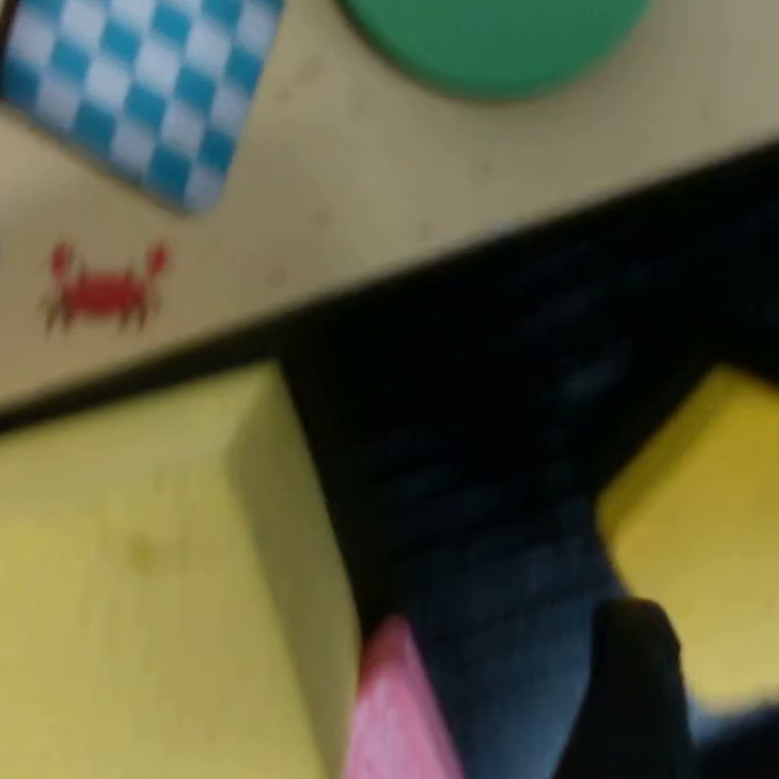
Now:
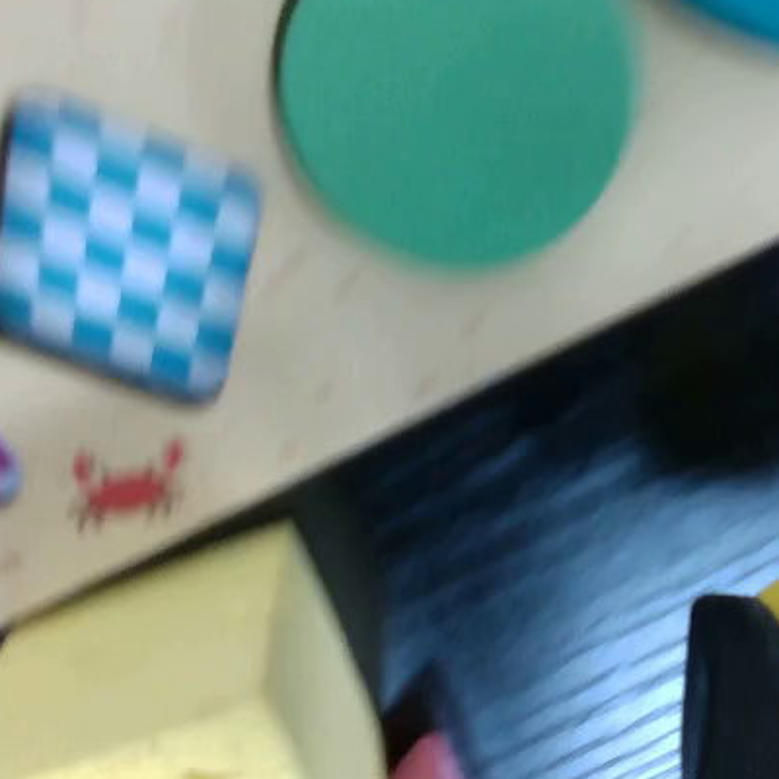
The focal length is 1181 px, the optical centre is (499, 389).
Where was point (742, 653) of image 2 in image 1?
on the gripper
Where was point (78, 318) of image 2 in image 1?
[84, 106]
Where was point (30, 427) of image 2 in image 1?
[17, 212]
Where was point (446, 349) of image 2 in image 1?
[452, 192]
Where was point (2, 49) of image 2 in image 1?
out of view
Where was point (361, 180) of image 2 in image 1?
out of view
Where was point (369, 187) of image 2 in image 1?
out of view
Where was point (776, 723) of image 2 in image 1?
on the gripper
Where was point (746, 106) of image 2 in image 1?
out of view
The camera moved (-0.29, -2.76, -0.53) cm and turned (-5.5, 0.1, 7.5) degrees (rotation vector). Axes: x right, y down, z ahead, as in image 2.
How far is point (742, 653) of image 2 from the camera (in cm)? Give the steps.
In image 1: it moves with the camera, so can't triangulate
Depth by eye ≈ 10.0 cm
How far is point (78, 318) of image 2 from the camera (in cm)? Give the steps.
In image 1: (84, 106)
Lens distortion: small
Without the rotation = (84, 106) rotated by (5.5, -0.1, -7.5) degrees = (29, 42)
Parallax in y = 42 - 318 = -276 px
Pixels from centre = 42 - 389 = -347 px
Depth = (focal length × move down - pixels from centre × move ahead) / parallax = (1181 × (-2.76) - (-347) × (-0.53)) / (-276) = (-3259.56 - 183.91) / (-276) = -3443.47 / (-276) = 12.5 cm
